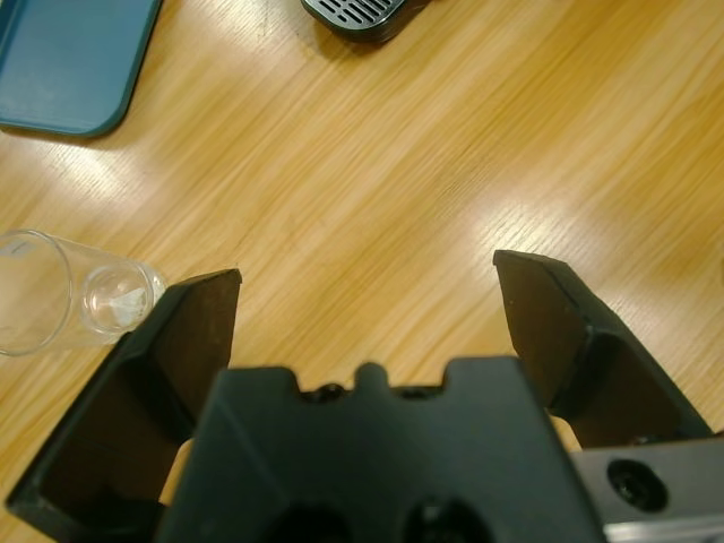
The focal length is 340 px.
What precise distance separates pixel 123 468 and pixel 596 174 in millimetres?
304

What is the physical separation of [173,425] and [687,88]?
1.242ft

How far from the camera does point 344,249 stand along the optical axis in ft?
0.837

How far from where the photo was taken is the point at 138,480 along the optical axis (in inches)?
2.67

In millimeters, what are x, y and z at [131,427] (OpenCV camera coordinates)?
(-49, 28, 69)

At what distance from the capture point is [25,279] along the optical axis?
24.1 cm

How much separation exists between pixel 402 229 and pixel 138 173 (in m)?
0.220

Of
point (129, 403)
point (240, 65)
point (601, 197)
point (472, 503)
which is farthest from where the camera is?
point (240, 65)

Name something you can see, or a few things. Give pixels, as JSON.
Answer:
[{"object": "drip tray", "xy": [356, 15]}, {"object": "tumbler", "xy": [68, 299]}]

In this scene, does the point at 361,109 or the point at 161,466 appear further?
the point at 361,109

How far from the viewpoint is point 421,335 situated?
0.807 ft

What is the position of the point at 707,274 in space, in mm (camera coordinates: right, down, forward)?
(241, -13, 234)

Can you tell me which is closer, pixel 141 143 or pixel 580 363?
pixel 580 363

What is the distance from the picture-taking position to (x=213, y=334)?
97mm

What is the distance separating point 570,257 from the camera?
24.1cm

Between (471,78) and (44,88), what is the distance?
366 mm

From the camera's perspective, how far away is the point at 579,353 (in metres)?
0.077

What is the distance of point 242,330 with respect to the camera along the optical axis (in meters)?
0.257
